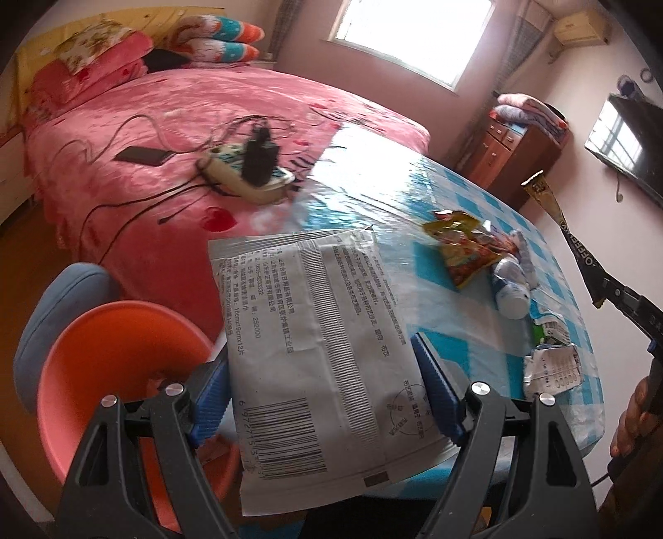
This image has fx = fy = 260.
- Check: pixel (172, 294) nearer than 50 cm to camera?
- Yes
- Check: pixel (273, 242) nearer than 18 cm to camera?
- Yes
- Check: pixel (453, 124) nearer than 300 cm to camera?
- Yes
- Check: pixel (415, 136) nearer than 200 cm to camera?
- Yes
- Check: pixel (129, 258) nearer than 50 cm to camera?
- Yes
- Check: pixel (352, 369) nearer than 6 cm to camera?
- No
